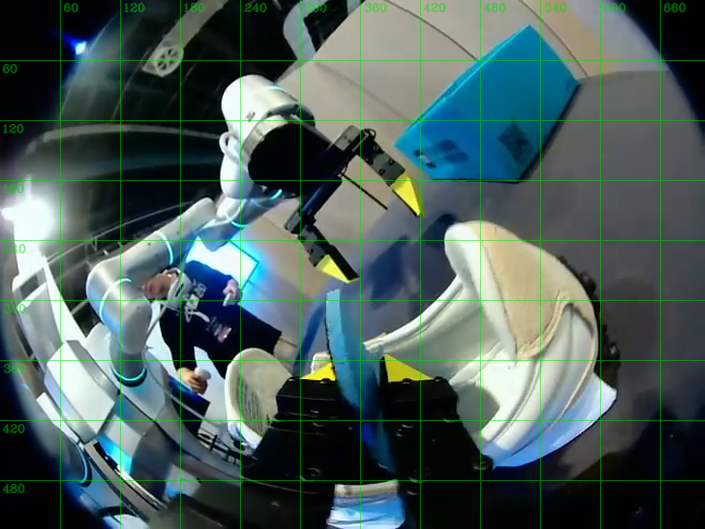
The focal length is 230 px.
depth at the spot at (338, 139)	19.6 centimetres
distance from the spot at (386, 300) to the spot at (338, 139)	26.4 centimetres
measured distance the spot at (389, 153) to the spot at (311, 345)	144.1 centimetres
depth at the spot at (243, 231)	187.0 centimetres
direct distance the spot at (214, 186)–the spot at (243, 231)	349.5 centimetres
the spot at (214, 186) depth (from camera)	405.7 centimetres
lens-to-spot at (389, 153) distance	152.6 centimetres
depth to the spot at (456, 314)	11.2 centimetres
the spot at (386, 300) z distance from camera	38.5 centimetres
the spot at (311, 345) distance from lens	58.4 centimetres
